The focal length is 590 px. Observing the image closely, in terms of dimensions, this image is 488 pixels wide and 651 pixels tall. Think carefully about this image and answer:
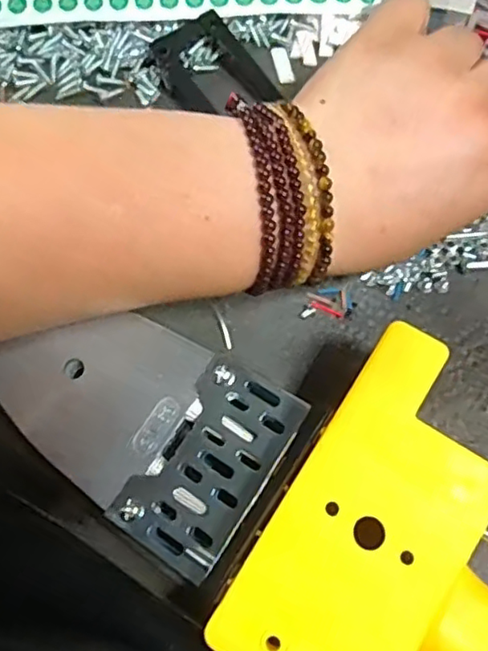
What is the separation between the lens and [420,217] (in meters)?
0.206

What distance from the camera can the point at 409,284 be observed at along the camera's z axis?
26.6cm

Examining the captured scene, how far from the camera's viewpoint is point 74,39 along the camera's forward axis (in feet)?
0.992

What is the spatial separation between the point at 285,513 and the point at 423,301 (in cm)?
11.9

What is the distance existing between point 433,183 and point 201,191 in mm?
82

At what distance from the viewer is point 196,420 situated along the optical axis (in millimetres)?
229

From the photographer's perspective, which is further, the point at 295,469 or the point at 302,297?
the point at 302,297

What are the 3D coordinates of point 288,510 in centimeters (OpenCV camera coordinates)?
(1.5, 6.2, 20.0)

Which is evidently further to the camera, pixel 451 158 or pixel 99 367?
pixel 99 367

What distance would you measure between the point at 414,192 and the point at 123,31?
19.3 centimetres

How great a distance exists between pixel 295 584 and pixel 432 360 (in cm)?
8.7

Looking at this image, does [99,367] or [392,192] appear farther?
[99,367]

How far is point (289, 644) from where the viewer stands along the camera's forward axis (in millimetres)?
190

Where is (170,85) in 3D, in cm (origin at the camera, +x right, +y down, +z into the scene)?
(-3.7, -12.2, 29.6)

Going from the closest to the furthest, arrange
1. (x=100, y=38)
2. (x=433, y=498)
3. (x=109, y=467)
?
(x=433, y=498) → (x=109, y=467) → (x=100, y=38)

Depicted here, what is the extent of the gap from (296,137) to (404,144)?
0.123 ft

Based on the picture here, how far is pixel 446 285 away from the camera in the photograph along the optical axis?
26.6cm

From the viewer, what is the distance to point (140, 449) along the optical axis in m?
0.226

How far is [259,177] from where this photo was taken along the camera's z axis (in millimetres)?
182

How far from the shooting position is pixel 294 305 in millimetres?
266

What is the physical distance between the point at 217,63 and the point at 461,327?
181mm

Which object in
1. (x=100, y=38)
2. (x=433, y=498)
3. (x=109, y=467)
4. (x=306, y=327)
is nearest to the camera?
(x=433, y=498)

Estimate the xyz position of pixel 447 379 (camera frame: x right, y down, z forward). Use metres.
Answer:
(0.085, 0.023, 0.249)
